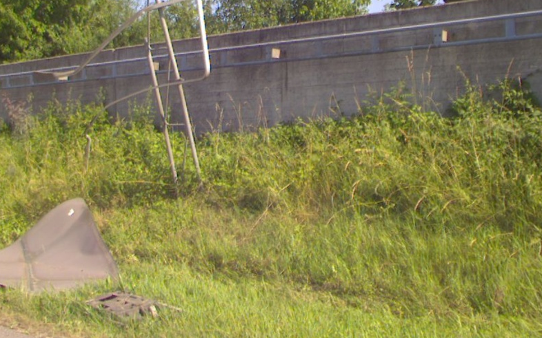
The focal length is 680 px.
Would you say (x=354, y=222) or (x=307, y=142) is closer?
(x=354, y=222)

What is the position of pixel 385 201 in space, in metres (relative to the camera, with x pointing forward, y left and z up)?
(7.52, -1.24, -0.33)

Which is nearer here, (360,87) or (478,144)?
(478,144)

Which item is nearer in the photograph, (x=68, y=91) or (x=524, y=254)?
(x=524, y=254)

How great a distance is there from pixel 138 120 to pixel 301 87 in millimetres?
3116

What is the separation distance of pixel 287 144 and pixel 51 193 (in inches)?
155

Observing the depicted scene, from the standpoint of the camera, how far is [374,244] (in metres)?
7.01

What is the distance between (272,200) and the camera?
8190mm

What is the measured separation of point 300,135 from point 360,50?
1371 mm

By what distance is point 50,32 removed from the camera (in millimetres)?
15993

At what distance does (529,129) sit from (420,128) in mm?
1271

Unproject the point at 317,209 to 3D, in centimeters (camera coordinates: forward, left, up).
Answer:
(797, -53, -45)

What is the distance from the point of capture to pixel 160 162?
9737 millimetres

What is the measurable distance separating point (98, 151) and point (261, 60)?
9.40 feet

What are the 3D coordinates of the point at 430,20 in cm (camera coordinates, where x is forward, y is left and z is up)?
(852, -198, 179)

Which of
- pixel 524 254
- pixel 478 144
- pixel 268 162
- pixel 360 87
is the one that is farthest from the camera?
pixel 360 87

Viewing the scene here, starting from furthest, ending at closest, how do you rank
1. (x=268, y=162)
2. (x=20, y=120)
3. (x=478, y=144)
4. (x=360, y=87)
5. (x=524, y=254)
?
(x=20, y=120) > (x=360, y=87) > (x=268, y=162) > (x=478, y=144) > (x=524, y=254)

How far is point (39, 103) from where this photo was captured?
13.5m

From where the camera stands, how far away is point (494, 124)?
7416 mm

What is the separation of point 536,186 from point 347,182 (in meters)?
2.12

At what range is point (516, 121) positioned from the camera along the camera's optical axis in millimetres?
7808

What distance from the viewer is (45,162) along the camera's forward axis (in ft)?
37.3

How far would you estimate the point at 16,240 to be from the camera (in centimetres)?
887
